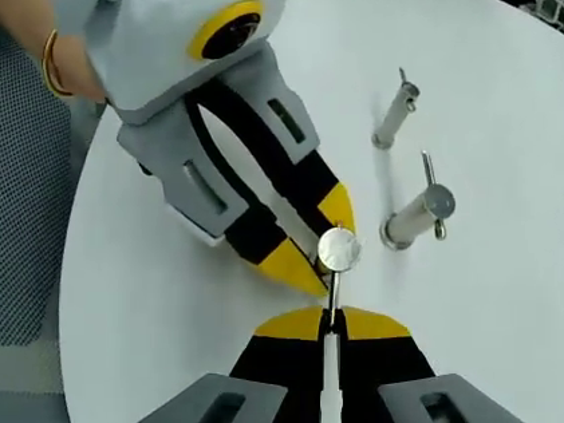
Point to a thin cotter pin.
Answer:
[332,292]

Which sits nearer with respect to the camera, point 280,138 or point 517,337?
point 280,138

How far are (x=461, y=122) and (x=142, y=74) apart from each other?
26.0 cm

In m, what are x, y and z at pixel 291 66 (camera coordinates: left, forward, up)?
(-0.006, 0.235, 0.132)

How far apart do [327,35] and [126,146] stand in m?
0.243

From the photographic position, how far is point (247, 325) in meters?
0.169

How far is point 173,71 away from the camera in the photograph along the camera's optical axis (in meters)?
0.075

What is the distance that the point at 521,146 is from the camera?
21.0 centimetres

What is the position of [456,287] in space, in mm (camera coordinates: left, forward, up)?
(-123, 172, -58)

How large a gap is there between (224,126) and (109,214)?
0.116 m

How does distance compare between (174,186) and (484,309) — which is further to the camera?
(484,309)

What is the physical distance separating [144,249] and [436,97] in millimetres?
284

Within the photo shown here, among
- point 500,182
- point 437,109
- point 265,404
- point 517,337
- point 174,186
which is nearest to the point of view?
point 265,404

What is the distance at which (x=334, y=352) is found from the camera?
0.537 ft

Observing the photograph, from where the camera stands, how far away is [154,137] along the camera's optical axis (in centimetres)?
10.5

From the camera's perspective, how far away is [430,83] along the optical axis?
23.2 cm

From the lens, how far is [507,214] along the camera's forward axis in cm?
18.8

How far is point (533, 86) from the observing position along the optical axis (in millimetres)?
243
